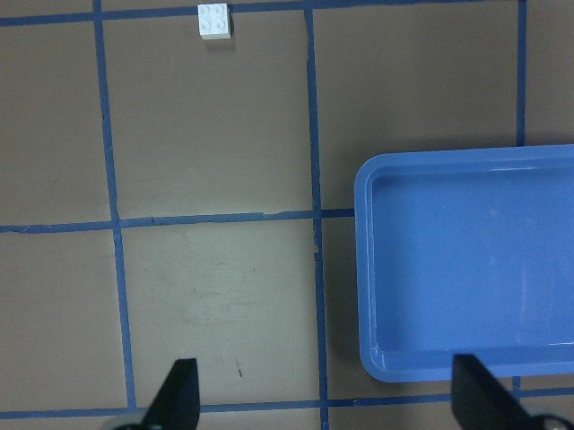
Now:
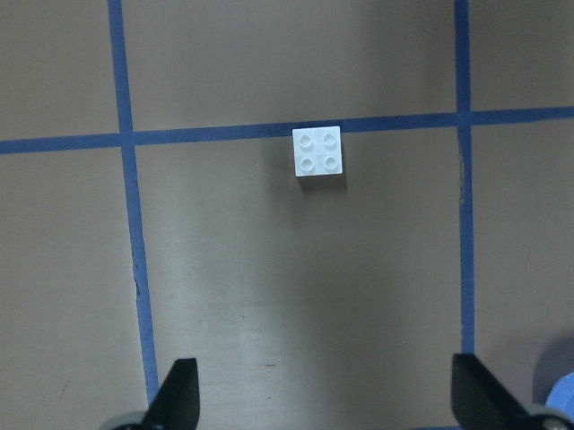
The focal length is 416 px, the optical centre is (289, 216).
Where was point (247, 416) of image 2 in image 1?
[174, 203]
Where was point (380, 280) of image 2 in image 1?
[258, 111]
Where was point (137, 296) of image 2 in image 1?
[102, 121]
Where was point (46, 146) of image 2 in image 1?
[46, 21]
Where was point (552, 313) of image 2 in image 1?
[368, 133]
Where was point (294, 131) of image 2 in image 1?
[198, 6]
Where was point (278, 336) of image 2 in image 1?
[193, 148]
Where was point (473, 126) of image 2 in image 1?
[313, 10]
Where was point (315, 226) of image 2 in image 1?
[216, 74]
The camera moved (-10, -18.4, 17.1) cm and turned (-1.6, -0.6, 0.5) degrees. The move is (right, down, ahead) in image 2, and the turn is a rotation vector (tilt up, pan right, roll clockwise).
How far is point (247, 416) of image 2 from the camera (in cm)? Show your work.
Match in image 1: (174, 203)
Lens distortion: small
Without the rotation = (174, 203) rotated by (1.6, 0.6, -0.5) degrees = (178, 192)
Disparity in y = 192 - 416 = -224 px
Pixels from centre = 192 - 216 = -24 px
Depth = (focal length * move down - pixels from centre * move ahead) / disparity = (416 * (-18.4) - (-24) * 17.1) / (-224) = (-7654.4 - (-410.4)) / (-224) = -7244 / (-224) = 32.3 cm
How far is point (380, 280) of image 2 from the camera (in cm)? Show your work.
Match in image 1: (258, 111)
Lens distortion: small
Without the rotation = (258, 111) rotated by (1.6, 0.6, -0.5) degrees = (261, 99)
Disparity in y = 99 - 280 = -181 px
Pixels from centre = 99 - 216 = -117 px
Depth = (focal length * move down - pixels from centre * move ahead) / disparity = (416 * (-18.4) - (-117) * 17.1) / (-181) = (-7654.4 - (-2000.7)) / (-181) = -5653.7 / (-181) = 31.2 cm
